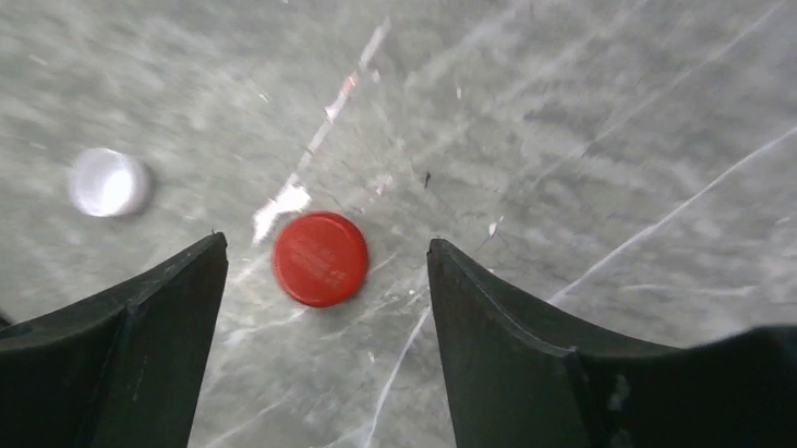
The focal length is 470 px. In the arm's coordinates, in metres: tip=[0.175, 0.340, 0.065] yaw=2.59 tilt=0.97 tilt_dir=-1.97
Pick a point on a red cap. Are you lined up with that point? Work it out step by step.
Red cap: at (319, 247)
Spot straight below the gripper: (355, 242)
Gap right in the picture ≈ -0.015 m
Gap up in the picture ≈ -0.002 m
Picture right, in the arm's axes = (cos(yaw), sin(yaw)) = (cos(2.59), sin(2.59)) = (-0.852, 0.524)
Picture up, in the arm's axes = (-sin(yaw), cos(yaw)) = (-0.524, -0.852)
Move = gap right × picture right + gap up × picture up = -0.015 × (-0.852, 0.524) + (-0.002) × (-0.524, -0.852) = (0.014, -0.006) m
New position = tip + move = (0.175, 0.340) + (0.014, -0.006) = (0.189, 0.334) m
Length of the move = √(0.014² + (-0.006)²) = 0.015 m
Lined up (within 0.02 m)? 0.015 < 0.02, so yes
